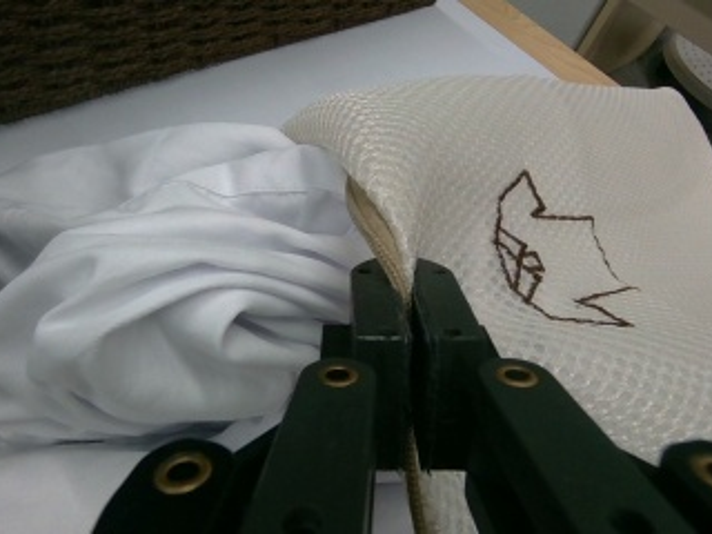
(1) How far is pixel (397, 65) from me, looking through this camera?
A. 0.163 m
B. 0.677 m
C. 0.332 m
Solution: C
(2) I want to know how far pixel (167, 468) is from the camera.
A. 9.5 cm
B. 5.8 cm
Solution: B
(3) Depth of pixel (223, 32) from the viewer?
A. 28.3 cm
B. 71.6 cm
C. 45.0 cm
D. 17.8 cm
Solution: A
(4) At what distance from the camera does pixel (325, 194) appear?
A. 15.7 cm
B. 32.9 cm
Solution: A
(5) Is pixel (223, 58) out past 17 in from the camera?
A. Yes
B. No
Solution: B
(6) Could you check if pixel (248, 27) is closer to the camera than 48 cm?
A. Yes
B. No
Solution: A
